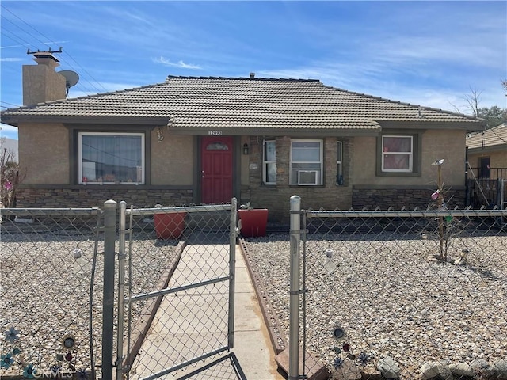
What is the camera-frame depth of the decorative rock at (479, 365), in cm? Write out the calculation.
Edge pixels: (469, 365), (489, 365)
Actual size across the line of sight ≈ 17.5 cm
Apparent size = 489 − 469 = 20 px
Focal length ≈ 390 px
Distance = focal length × actual size ÷ apparent size = 390 × 17.5 ÷ 20 = 341.2 cm
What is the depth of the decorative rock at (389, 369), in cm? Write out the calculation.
Edge pixels: (376, 367), (399, 367)
Actual size across the line of sight ≈ 19.6 cm
Apparent size = 399 − 376 = 23 px
Distance = focal length × actual size ÷ apparent size = 390 × 19.6 ÷ 23 = 332.3 cm
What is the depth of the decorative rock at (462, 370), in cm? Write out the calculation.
Edge pixels: (449, 368), (474, 370)
Actual size across the line of sight ≈ 21.6 cm
Apparent size = √((474 − 449)² + (370 − 368)²) = 25 px
Distance = focal length × actual size ÷ apparent size = 390 × 21.6 ÷ 25 = 337.0 cm
